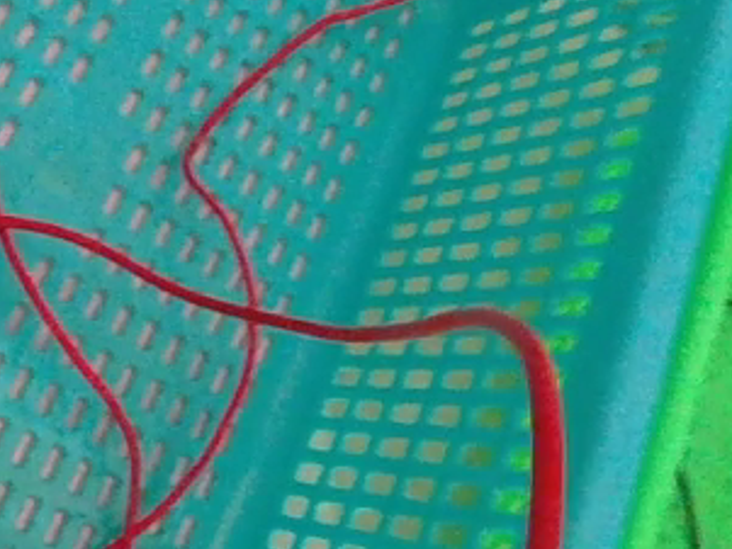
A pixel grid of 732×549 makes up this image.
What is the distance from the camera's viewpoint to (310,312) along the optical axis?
0.30 m

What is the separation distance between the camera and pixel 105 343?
0.26 metres

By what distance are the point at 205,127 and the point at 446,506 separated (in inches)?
5.20

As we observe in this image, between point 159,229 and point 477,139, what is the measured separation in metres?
0.11

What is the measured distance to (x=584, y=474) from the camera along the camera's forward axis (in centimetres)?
22.2

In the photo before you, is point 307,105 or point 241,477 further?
point 307,105

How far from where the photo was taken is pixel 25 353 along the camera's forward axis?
248 mm

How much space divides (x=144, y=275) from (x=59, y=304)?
1.02 inches

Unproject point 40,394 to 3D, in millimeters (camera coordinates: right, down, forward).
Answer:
(-88, 33, 248)

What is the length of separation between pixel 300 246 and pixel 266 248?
0.01 m

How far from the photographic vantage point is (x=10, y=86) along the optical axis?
0.26 meters

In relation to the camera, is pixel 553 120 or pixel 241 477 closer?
pixel 241 477

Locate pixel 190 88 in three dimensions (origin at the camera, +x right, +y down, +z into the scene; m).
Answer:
(-0.054, -0.057, 0.292)

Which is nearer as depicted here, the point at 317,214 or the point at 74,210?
the point at 74,210

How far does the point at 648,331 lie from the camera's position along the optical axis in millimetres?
238

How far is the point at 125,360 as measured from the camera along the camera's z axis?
10.38 inches

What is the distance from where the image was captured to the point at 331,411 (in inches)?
11.22
